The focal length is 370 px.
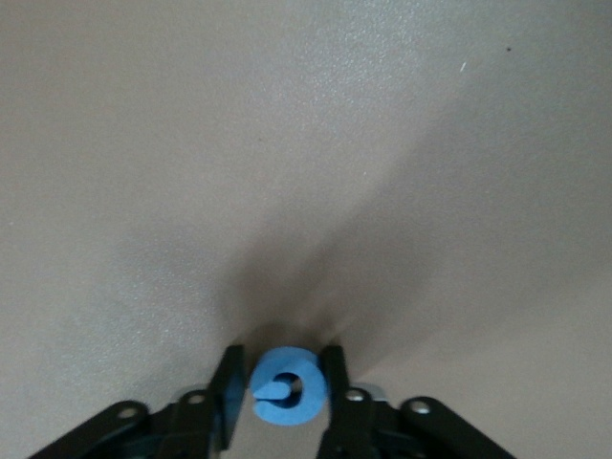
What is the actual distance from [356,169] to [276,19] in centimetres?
6.4

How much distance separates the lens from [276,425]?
16.1 centimetres

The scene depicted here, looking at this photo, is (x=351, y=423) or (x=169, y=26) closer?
(x=351, y=423)

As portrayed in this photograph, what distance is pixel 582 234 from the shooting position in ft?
0.48

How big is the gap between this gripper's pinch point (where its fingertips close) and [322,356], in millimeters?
22

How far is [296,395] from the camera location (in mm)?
152

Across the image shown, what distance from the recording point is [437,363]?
15.6cm

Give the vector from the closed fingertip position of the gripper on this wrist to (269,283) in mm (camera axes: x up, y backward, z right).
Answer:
(38, 12, -5)

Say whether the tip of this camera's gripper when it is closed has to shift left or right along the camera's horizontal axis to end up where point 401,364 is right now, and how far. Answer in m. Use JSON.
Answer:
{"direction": "right", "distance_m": 0.050}

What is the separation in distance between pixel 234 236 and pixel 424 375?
99mm

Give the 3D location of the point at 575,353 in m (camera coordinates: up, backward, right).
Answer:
(-0.052, -0.155, 0.113)

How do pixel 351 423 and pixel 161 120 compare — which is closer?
pixel 351 423

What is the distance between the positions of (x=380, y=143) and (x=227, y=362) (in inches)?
4.08

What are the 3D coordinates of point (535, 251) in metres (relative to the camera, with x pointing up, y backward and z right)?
(-0.008, -0.149, 0.092)

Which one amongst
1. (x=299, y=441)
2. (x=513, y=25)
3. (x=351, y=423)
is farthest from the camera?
(x=299, y=441)

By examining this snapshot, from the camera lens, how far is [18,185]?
0.485 feet

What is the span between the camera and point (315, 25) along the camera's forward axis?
0.14 m

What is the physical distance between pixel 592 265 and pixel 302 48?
0.474 ft

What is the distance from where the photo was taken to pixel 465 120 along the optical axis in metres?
0.14

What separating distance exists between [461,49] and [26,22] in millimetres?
165

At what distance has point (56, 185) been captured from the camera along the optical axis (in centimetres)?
14.8

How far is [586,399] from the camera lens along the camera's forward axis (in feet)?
0.52

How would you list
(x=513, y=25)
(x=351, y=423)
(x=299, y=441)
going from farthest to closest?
(x=299, y=441) → (x=513, y=25) → (x=351, y=423)

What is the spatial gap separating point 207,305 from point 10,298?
0.275 feet

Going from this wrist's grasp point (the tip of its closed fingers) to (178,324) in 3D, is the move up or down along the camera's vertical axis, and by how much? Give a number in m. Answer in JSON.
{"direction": "up", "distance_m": 0.020}

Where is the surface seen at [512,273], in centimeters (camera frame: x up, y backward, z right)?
(-1.8, -15.0, 8.3)

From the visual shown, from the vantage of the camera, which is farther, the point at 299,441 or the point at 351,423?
the point at 299,441
